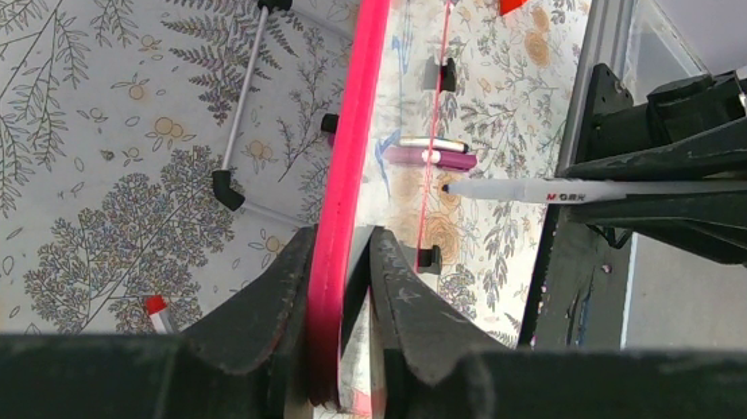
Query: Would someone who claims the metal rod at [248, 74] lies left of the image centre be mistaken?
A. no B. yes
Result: A
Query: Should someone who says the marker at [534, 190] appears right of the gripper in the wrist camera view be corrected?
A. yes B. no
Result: B
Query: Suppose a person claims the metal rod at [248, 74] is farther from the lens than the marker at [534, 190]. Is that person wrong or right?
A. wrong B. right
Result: B
